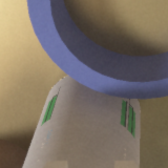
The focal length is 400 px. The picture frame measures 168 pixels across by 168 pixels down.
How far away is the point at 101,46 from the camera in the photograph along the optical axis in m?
0.207

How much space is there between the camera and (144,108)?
8.94 inches

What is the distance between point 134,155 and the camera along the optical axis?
0.181 m

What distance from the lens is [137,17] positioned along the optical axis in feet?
0.639

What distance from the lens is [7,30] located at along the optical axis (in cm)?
21.0

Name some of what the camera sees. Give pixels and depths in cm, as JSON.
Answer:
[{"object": "can", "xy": [90, 157], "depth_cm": 16.2}]

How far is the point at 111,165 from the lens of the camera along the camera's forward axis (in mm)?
162

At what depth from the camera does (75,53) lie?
7.33 inches

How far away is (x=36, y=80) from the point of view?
0.225m
